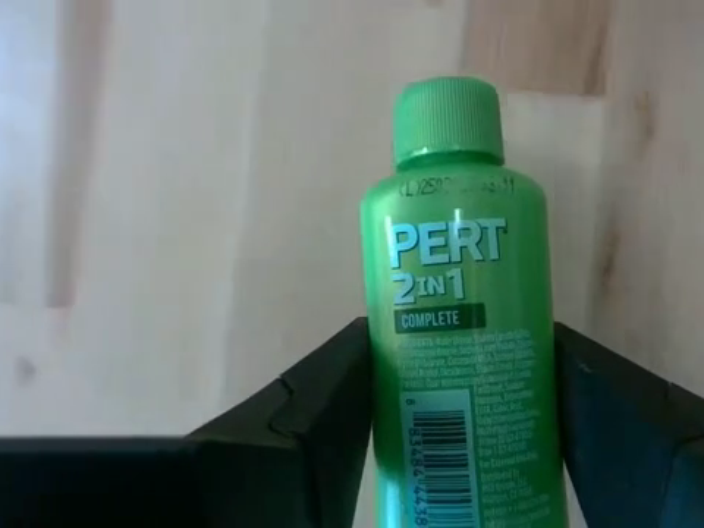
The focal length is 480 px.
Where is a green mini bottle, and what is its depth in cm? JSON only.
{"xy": [452, 307], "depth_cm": 8.2}
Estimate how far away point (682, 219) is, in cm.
11.3
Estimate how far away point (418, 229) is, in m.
0.08
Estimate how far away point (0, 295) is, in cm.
12.1
